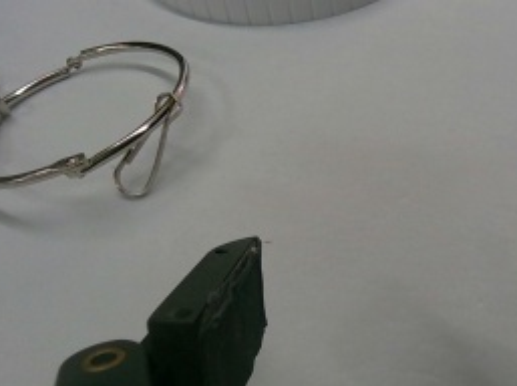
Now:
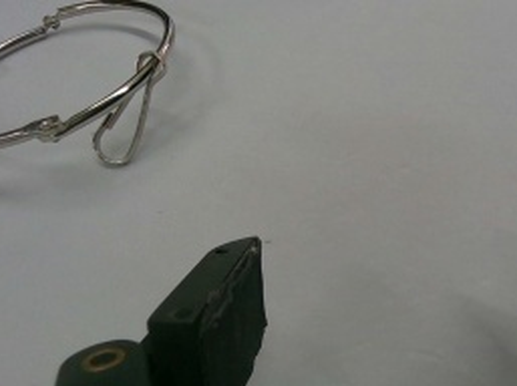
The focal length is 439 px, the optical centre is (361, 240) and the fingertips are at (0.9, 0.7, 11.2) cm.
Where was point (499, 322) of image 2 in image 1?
[497, 327]
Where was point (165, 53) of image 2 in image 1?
[181, 93]
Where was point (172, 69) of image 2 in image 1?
[187, 107]
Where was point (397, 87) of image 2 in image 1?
[397, 117]
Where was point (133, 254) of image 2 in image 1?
[152, 280]
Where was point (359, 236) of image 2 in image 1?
[360, 253]
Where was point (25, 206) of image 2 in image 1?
[51, 236]
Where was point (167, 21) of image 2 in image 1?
[182, 62]
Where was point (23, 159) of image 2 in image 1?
[50, 193]
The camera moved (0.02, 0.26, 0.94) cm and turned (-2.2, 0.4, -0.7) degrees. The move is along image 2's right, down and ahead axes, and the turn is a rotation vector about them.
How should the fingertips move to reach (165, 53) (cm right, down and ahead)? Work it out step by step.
Match in image 1: (181, 93)
Lens distortion: small, but the shift is too small to rely on once the turn is undone
Depth ≈ 14.7 cm
Right of the camera = (x - centre x) · depth / focal length = (165 - 361) · 14.7 / 439 = -6.6 cm
Down from the camera = (y - centre y) · depth / focal length = (53 - 240) · 14.7 / 439 = -6.3 cm
From the fingertips = (right, down, depth) - fingertips = (-6.6, -6.3, 14.7) - (0.9, 0.7, 11.2) = (-7.5, -7.0, 3.5) cm
If I closed now, would that point be between the fingertips? no
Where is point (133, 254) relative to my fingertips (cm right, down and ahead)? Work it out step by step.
Match in image 1: (152, 280)
Lens distortion: small
Corrected for the turn = (152, 280) rotated by (2.2, -0.4, 0.7) degrees = (148, 261)
Shift in x = 148 - 133 = 15 px
Pixels from centre = 148 - 361 = -213 px
Depth = (focal length · move right - pixels from centre · move ahead) / shift = (439 · 0.02 - (-213) · 0.94) / 15 = (8.78 - (-200.22)) / 15 = 209 / 15 = 13.9 cm
Right of the camera = (x - centre x) · depth / focal length = (133 - 361) · 13.9 / 439 = -7.2 cm
Down from the camera = (y - centre y) · depth / focal length = (254 - 240) · 13.9 / 439 = 0.4 cm
From the fingertips = (right, down, depth) - fingertips = (-7.2, 0.4, 13.9) - (0.9, 0.7, 11.2) = (-8.1, -0.3, 2.7) cm
If I closed now, would that point be between the fingertips? no
